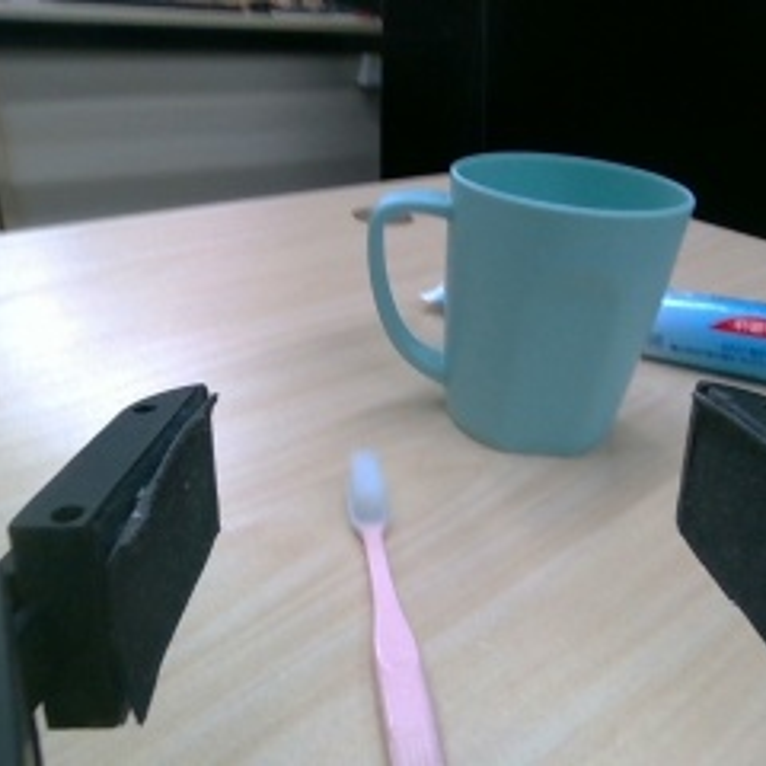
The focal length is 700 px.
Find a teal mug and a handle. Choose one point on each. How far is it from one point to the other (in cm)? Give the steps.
Teal mug: at (569, 225), depth ≈ 21.9 cm
Handle: at (426, 202), depth ≈ 25.3 cm
Gap in the image plane ≈ 4.6 cm
Depth gap = 25.3 - 21.9 = 3.4 cm
Total distance = √(gap in the image plane² + depth gap²) = √(4.6² + 3.4²) = 5.7 cm
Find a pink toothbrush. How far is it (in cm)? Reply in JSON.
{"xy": [410, 710], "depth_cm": 17.0}
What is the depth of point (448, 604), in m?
0.205
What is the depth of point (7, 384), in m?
0.291
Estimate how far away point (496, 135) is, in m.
1.506
